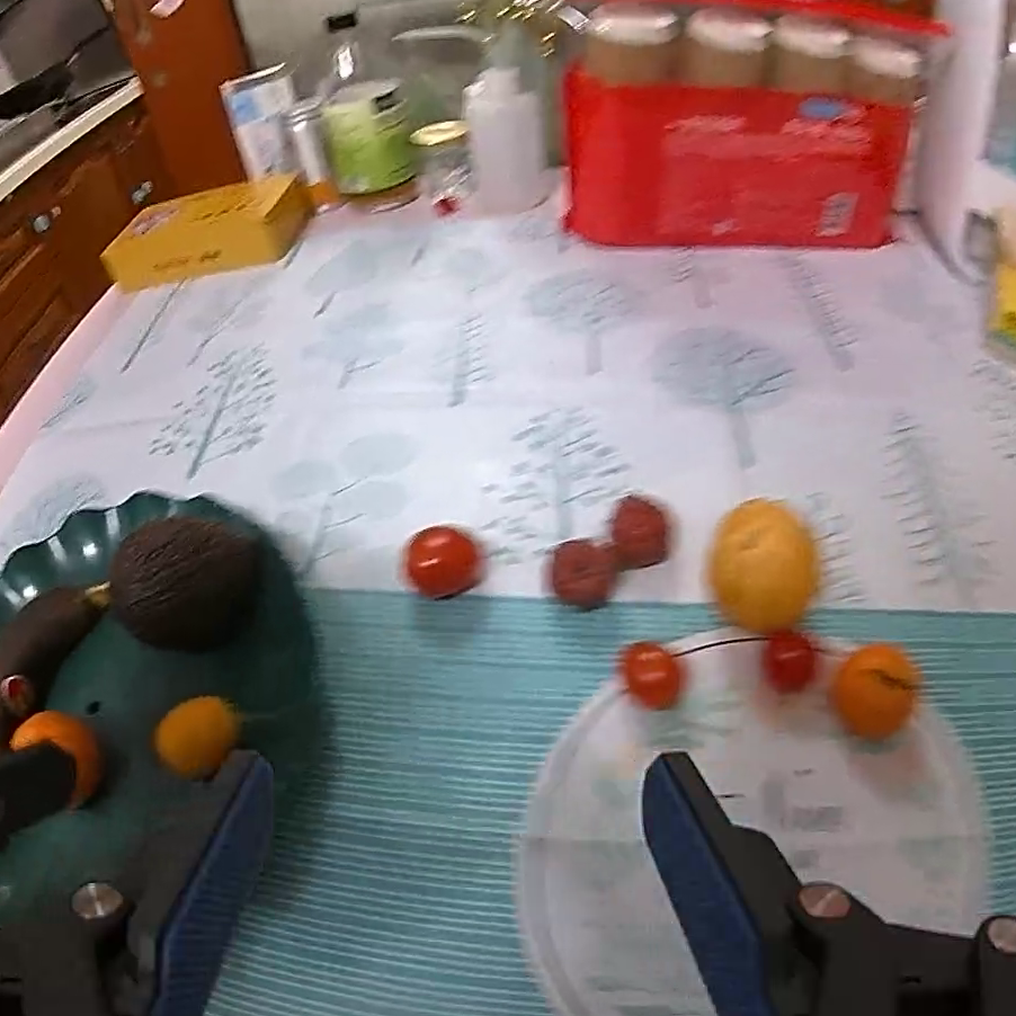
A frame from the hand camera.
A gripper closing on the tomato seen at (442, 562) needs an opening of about 37mm.
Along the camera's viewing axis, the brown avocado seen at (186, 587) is 286mm out.
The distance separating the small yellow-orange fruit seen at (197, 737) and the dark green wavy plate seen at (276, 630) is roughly 63mm.
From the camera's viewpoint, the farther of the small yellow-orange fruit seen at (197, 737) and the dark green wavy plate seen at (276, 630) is the dark green wavy plate.
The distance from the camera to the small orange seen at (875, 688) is 231mm.
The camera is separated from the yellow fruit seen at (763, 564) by 256mm.
